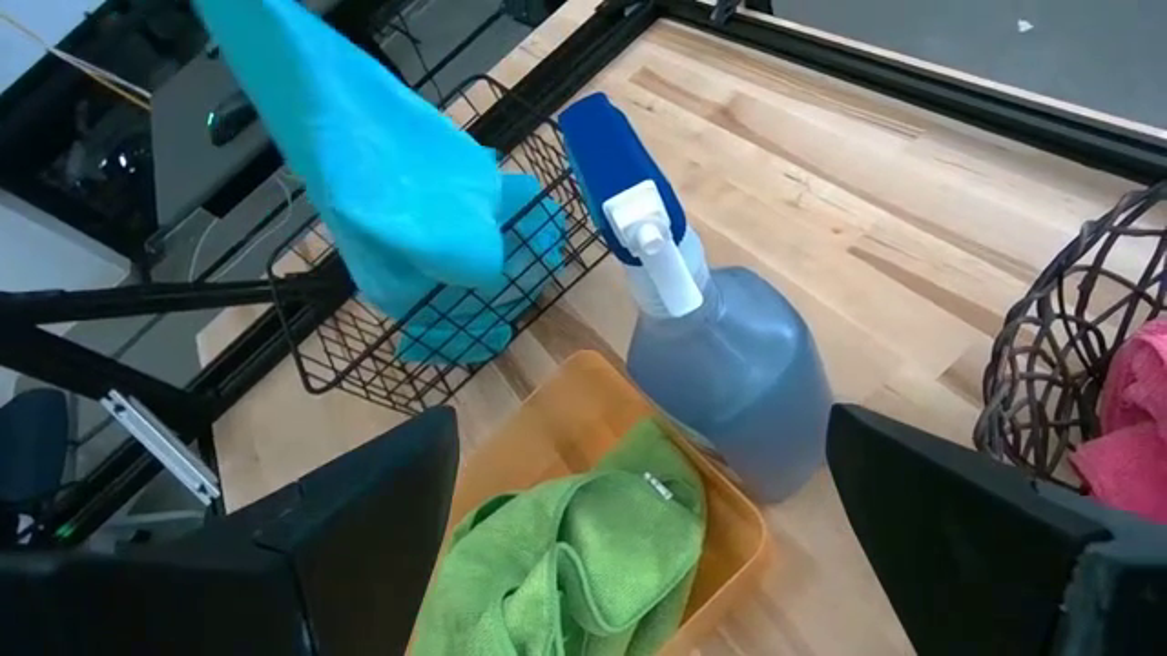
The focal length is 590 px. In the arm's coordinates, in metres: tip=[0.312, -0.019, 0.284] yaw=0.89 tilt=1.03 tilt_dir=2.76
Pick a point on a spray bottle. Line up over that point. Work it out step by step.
Spray bottle: at (722, 354)
Where the gripper would land: (852, 634)
Offset right in the picture ≈ -0.020 m
Offset up in the picture ≈ 0.110 m
Picture right, in the arm's axes = (cos(yaw), sin(yaw)) = (cos(0.89), sin(0.89)) = (0.629, 0.777)
Picture up, in the arm's axes = (-sin(yaw), cos(yaw)) = (-0.777, 0.629)
Move = offset right × picture right + offset up × picture up = -0.020 × (0.629, 0.777) + 0.110 × (-0.777, 0.629) = (-0.098, 0.054) m
Target = tip + move = (0.312, -0.019) + (-0.098, 0.054) = (0.214, 0.035) m
Length of the move = √((-0.098)² + 0.054²) = 0.112 m
Lined up before moving (within 0.02 m)? 0.112 ≥ 0.02, so no
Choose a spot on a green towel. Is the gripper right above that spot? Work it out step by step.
Green towel: at (569, 563)
Where the gripper would land: (852, 634)
Offset right in the picture ≈ -0.132 m
Offset up in the picture ≈ 0.033 m
Picture right, in the arm's axes = (cos(yaw), sin(yaw)) = (cos(0.89), sin(0.89)) = (0.629, 0.777)
Picture up, in the arm's axes = (-sin(yaw), cos(yaw)) = (-0.777, 0.629)
Move = offset right × picture right + offset up × picture up = -0.132 × (0.629, 0.777) + 0.033 × (-0.777, 0.629) = (-0.109, -0.082) m
Target = tip + move = (0.312, -0.019) + (-0.109, -0.082) = (0.203, -0.101) m
Length of the move = √((-0.109)² + (-0.082)²) = 0.136 m
Lined up (within 0.02 m)? 0.136 ≥ 0.02, so no
